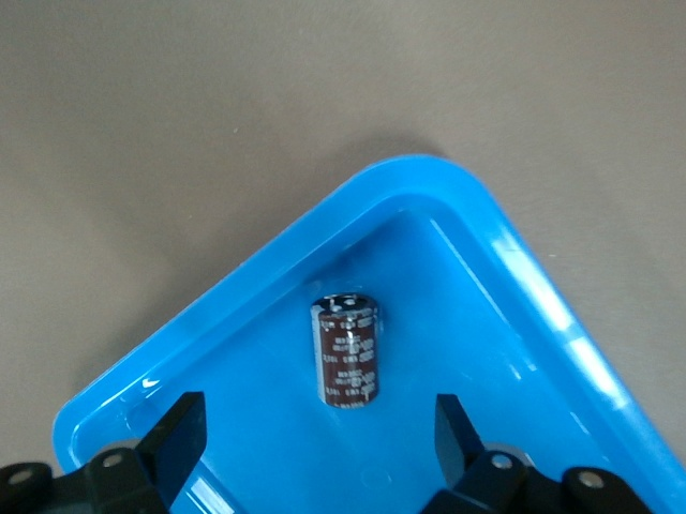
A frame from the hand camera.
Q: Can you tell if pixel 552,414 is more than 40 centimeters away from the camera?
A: no
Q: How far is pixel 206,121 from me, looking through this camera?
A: about 19.8 centimeters
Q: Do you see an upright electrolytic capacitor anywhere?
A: yes
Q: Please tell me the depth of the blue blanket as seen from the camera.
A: I can't see the blue blanket here.
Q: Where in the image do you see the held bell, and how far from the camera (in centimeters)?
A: No held bell in view, so I can't say.
